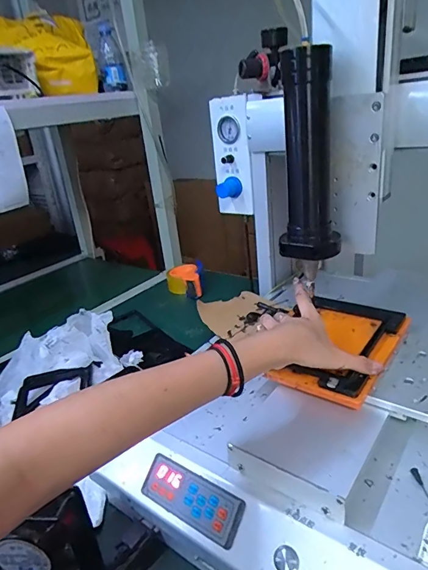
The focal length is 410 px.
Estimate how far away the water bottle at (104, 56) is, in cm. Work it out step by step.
Endpoints: (98, 20), (116, 91)
Actual size ~ 18.4 cm
Apparent size = sqrt((116 - 98)**2 + (91 - 20)**2) = 73 px
Depth = focal length * actual size / apparent size = 410 * 18.4 / 73 = 103.3 cm
